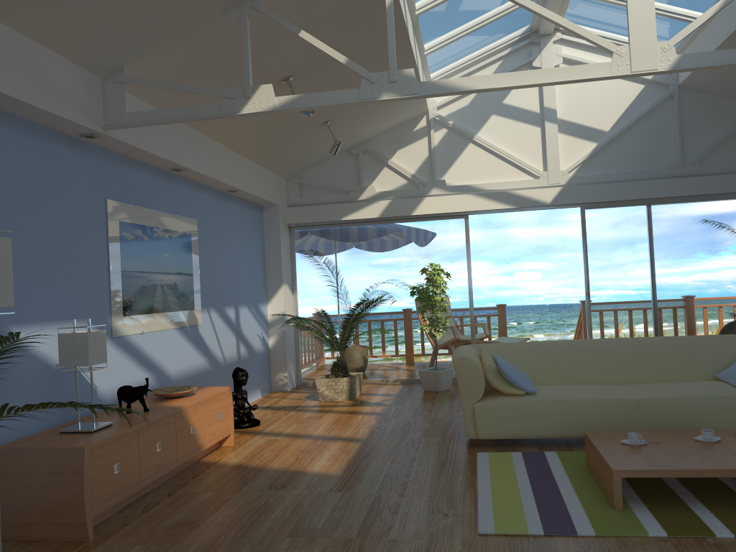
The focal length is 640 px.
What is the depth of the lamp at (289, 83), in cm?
516.7
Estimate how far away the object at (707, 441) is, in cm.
353.4
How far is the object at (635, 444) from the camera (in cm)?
354.6
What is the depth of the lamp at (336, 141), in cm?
654.7
